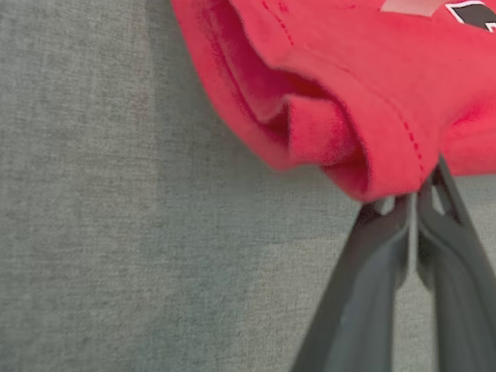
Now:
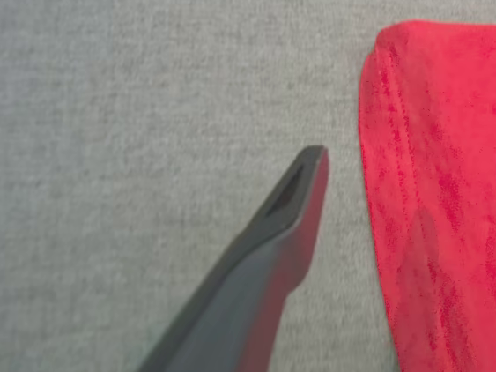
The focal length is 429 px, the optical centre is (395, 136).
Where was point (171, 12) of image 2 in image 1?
out of view
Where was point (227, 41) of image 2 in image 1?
out of view
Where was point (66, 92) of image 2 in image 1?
out of view
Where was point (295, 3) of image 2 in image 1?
out of view
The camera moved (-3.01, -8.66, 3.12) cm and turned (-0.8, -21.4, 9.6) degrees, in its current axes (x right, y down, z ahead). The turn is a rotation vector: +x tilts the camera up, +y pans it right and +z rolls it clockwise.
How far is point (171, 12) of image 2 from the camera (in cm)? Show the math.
Match in image 1: out of view, so can't triangulate
Depth by eye ≈ 15.7 cm
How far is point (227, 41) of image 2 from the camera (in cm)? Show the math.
Match in image 1: out of view, so can't triangulate
Depth by eye ≈ 15.9 cm
